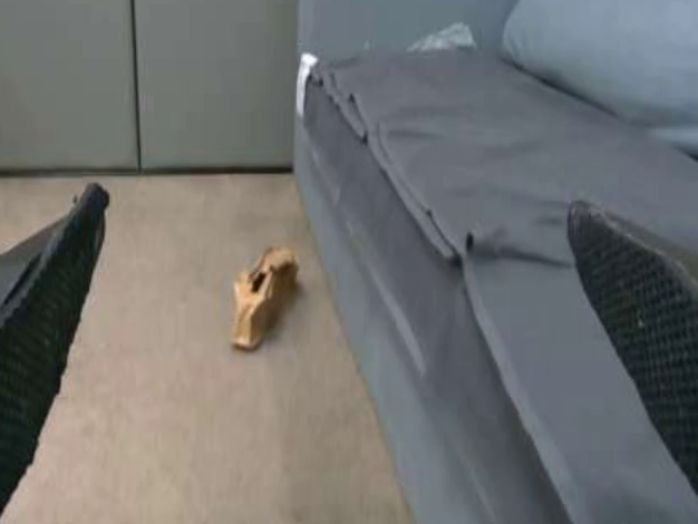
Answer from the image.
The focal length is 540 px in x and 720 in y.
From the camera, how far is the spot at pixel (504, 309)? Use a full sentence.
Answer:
The depth at the spot at pixel (504, 309) is 39.1 centimetres.
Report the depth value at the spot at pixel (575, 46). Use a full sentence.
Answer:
The spot at pixel (575, 46) is at a depth of 87.9 centimetres.
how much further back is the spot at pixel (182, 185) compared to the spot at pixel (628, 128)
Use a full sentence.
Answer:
How much farther the spot at pixel (182, 185) is than the spot at pixel (628, 128) from the camera: 56.2 centimetres.
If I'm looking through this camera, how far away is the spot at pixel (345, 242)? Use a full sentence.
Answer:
The spot at pixel (345, 242) lies at roughly 84.2 centimetres from the camera.
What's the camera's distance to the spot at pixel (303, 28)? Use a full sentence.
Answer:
The range from the camera to the spot at pixel (303, 28) is 119.3 centimetres.
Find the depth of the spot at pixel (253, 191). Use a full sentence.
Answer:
The camera sees the spot at pixel (253, 191) at a depth of 132.7 centimetres.
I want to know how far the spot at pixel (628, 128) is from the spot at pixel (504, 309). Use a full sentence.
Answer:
The 3D distance between the spot at pixel (628, 128) and the spot at pixel (504, 309) comes to 48.1 centimetres.
